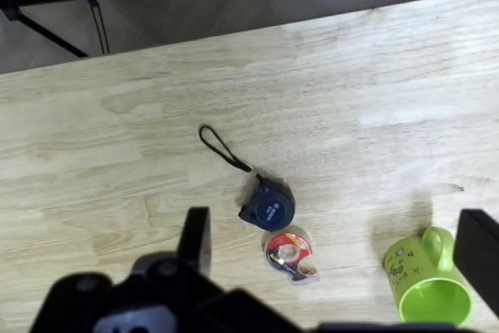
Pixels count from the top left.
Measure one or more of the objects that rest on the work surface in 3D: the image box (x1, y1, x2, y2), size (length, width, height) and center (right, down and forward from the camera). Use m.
red tape dispenser: [264, 227, 319, 285]; [0.093, 0.061, 0.019]; [0.058, 0.126, 0.633] m

